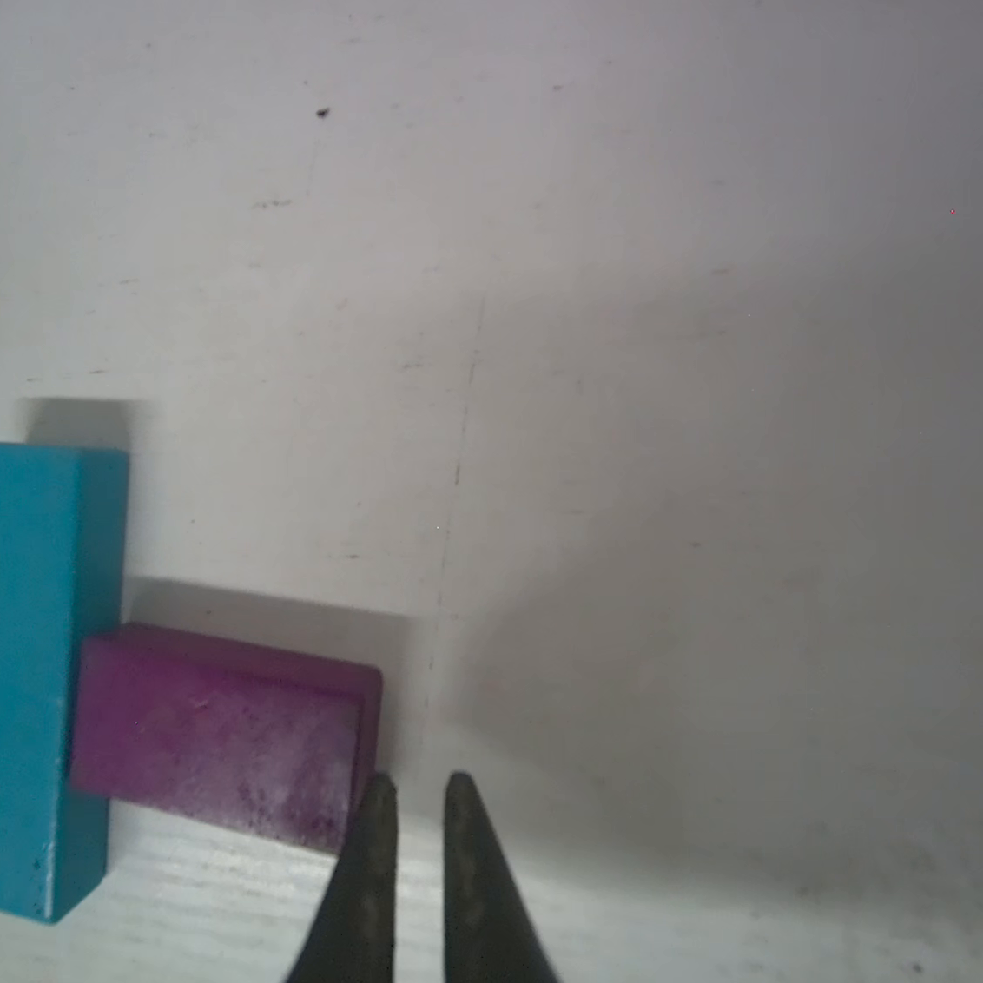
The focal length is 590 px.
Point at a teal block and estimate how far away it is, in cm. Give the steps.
Location: (21, 679)
Endpoints: (20, 916), (47, 446)
Size in the image = sqrt((47 - 20)**2 + (916 - 446)**2) = 471 px
Actual size ~ 8.9 cm
Depth = focal length * actual size / size in the image = 590 * 8.9 / 471 = 11.1 cm
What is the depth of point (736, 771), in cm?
10.4
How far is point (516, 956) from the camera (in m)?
0.061
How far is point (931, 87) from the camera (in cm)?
9.9
